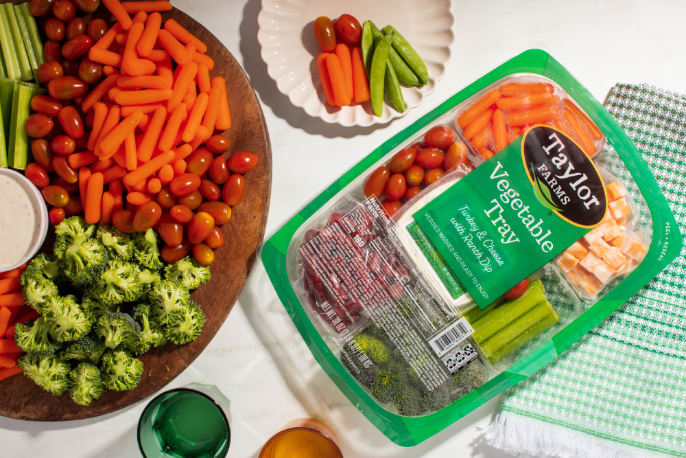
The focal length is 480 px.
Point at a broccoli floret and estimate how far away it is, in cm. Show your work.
Pixel: (46, 371)
Edges: (19, 358), (68, 383)
Size in the image = √((68 − 19)² + (383 − 358)²) = 55 px
True size ≈ 5.2 cm
Depth = focal length × true size ÷ size in the image = 480 × 5.2 ÷ 55 = 45.4 cm
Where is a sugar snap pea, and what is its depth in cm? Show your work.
Pixel: (409, 54)
Edges: (387, 25), (427, 80)
Size in the image = √((427 − 387)² + (80 − 25)²) = 68 px
True size ≈ 7.0 cm
Depth = focal length × true size ÷ size in the image = 480 × 7.0 ÷ 68 = 49.4 cm
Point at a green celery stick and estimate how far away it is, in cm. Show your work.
Pixel: (507, 312)
Edges: (472, 337), (542, 288)
Size in the image = √((542 − 472)² + (337 − 288)²) = 85 px
True size ≈ 7.7 cm
Depth = focal length × true size ÷ size in the image = 480 × 7.7 ÷ 85 = 43.5 cm
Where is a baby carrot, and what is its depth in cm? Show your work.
Pixel: (346, 66)
Edges: (341, 43), (352, 97)
Size in the image = √((352 − 341)² + (97 − 43)²) = 55 px
True size ≈ 5.7 cm
Depth = focal length × true size ÷ size in the image = 480 × 5.7 ÷ 55 = 49.7 cm
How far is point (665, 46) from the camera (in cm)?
52.1
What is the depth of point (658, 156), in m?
0.481
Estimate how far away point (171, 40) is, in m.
0.456
